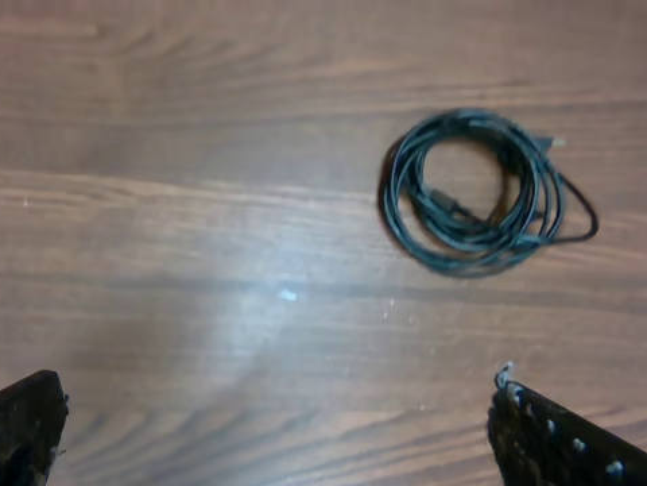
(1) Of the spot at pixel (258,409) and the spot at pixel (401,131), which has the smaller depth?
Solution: the spot at pixel (258,409)
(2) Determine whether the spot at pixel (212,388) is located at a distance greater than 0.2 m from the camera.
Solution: yes
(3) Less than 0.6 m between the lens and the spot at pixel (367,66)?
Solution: yes
